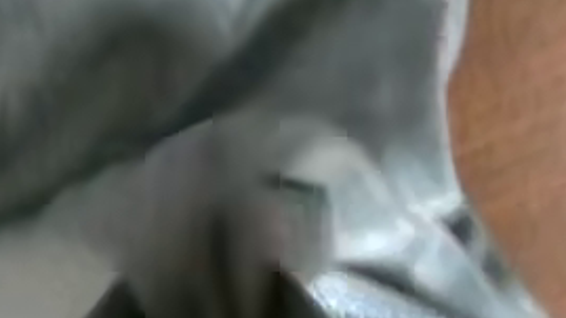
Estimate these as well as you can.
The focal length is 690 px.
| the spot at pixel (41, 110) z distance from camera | 5.6in. |
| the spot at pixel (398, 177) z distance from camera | 5.3in. |
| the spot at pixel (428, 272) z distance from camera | 5.5in. |
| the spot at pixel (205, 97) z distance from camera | 5.4in. |
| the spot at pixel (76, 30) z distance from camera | 5.4in. |
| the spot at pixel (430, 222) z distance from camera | 5.4in. |
